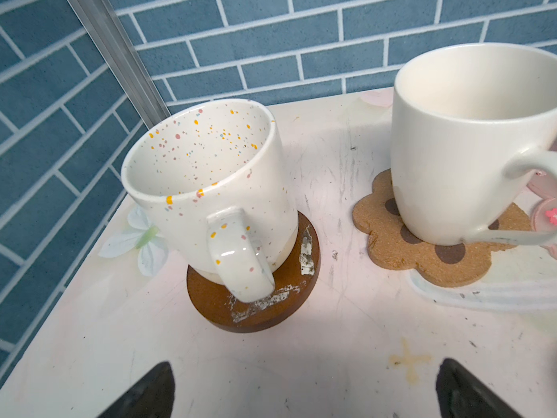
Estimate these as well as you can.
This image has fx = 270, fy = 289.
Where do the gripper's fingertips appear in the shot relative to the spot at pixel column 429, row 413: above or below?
above

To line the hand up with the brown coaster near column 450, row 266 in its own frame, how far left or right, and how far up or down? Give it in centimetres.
right 10.2; down 3.1

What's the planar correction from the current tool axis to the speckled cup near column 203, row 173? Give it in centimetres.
left 7.8; up 1.9

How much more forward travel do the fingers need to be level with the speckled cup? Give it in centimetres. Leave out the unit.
13.1

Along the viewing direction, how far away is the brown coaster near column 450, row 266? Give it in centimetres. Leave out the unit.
18.9

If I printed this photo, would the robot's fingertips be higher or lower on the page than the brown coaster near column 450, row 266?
lower

